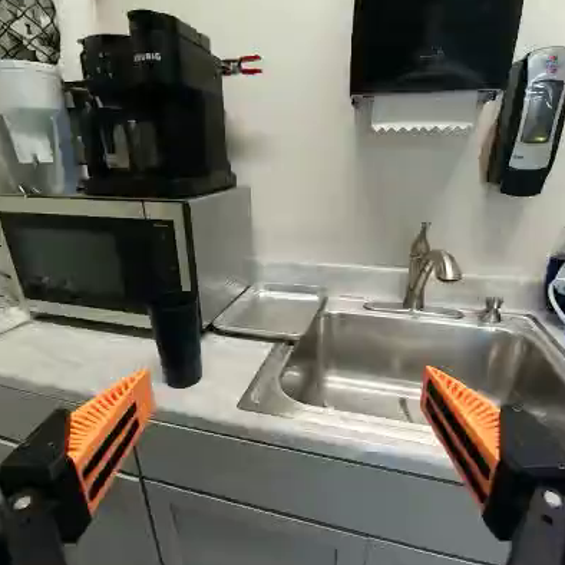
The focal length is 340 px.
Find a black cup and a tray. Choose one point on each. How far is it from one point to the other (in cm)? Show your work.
Black cup: at (178, 346), depth ≈ 61.1 cm
Tray: at (271, 313), depth ≈ 94.2 cm
Offset across the image ≈ 16.1 cm
Depth offset = 94.2 - 61.1 = 33.1 cm
Total distance = √(offset across the image² + depth offset²) = √(16.1² + 33.1²) = 36.8 cm
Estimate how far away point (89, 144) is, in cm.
77.4
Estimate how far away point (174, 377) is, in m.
0.639
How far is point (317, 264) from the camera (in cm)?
106.6
